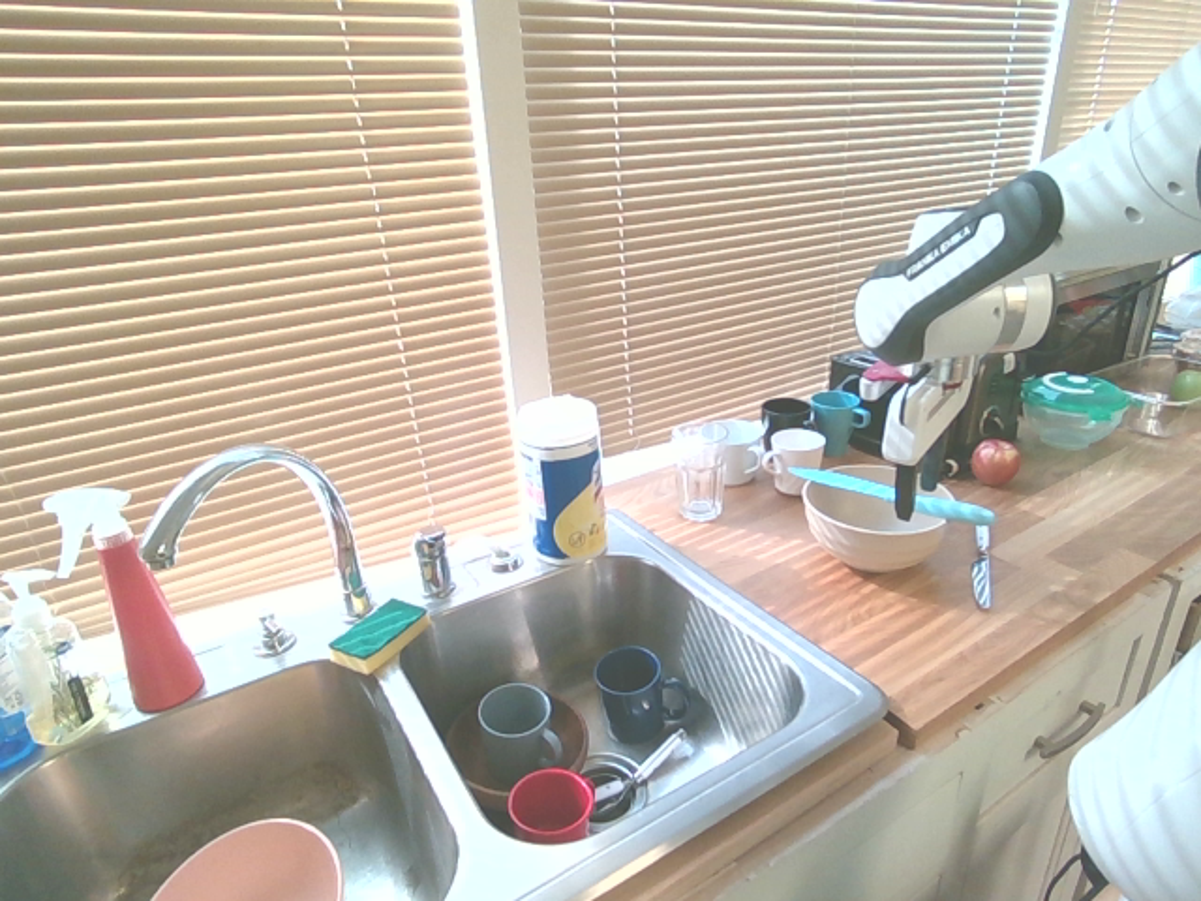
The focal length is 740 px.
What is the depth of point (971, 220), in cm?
56.1
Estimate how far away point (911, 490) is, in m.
0.850
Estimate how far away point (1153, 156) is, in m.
0.439
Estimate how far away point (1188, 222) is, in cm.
45.3
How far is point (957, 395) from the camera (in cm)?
87.6
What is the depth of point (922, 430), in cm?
79.4
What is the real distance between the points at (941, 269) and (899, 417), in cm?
21.2
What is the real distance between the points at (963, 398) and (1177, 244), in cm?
43.6
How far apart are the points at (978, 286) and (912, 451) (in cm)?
25.1
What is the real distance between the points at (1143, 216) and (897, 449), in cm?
35.7
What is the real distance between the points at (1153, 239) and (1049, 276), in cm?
20.2
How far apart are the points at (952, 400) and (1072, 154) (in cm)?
39.9
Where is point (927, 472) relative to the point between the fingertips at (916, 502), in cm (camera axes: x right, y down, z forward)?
2.2, -3.6, 1.8
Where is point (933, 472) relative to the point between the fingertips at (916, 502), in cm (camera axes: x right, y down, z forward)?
2.7, -3.7, 1.3
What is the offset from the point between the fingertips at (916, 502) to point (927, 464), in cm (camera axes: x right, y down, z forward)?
2.0, -4.6, 1.4
